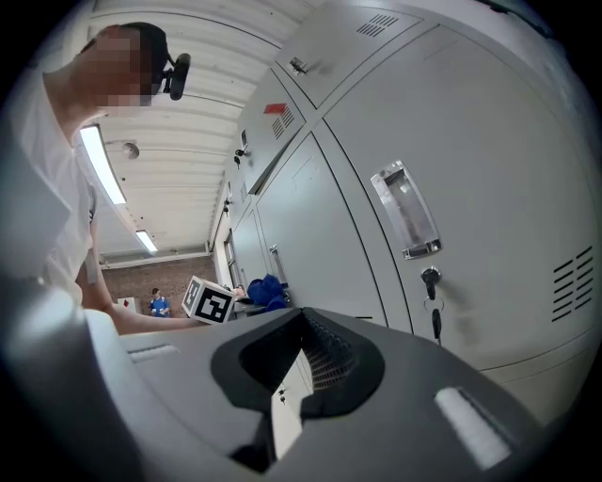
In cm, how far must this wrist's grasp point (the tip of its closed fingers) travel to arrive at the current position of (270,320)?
2.8

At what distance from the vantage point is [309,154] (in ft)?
0.757

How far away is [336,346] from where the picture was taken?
6.7cm

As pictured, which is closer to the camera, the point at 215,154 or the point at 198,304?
the point at 198,304

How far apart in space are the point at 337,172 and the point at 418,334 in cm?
24.1

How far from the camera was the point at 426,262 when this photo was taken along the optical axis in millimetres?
121

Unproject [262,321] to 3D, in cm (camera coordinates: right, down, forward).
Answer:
(-2.5, 5.1, 8.0)

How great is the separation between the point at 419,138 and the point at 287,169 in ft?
0.787

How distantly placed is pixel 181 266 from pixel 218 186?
317.1 centimetres

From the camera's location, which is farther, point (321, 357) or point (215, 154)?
point (215, 154)

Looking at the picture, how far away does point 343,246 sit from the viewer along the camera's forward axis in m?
0.199

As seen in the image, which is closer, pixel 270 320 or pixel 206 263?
pixel 270 320

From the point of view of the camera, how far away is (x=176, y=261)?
3548mm

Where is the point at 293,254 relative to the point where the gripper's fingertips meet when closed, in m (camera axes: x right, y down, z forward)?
(-0.013, -0.022, 0.188)

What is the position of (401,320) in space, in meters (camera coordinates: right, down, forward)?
(0.122, 0.100, 0.141)

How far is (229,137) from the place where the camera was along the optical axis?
149.9cm

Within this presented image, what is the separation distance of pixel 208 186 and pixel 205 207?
70.4 cm

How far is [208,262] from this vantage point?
4.182 m

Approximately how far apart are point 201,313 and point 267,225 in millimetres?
250

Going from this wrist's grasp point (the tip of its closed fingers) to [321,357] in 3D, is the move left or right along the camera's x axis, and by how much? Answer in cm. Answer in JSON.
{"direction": "right", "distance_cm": 1.9}

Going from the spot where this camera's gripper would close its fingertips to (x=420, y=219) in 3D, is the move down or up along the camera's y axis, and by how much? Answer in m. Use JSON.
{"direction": "up", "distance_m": 0.074}

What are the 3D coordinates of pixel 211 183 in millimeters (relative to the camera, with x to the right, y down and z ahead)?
(-1582, -981, 2127)

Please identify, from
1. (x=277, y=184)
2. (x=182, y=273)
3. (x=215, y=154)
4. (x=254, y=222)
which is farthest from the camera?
(x=182, y=273)

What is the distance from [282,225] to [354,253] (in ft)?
0.585

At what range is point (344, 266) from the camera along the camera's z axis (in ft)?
0.660

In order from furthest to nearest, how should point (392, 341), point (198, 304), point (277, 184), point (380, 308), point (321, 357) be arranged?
1. point (277, 184)
2. point (198, 304)
3. point (380, 308)
4. point (321, 357)
5. point (392, 341)

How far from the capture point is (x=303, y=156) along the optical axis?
0.244 m
